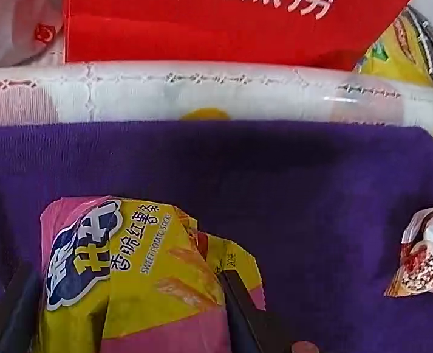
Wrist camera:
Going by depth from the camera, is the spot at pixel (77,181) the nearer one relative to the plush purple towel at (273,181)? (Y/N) Y.
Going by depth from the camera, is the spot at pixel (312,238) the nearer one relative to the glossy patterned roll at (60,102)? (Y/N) N.
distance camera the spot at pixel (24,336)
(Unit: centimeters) ~8.1 centimeters.
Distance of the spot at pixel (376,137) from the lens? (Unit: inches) ~9.8 inches.
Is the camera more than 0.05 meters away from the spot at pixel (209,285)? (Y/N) Y.
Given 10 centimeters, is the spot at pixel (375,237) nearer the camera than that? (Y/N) N.
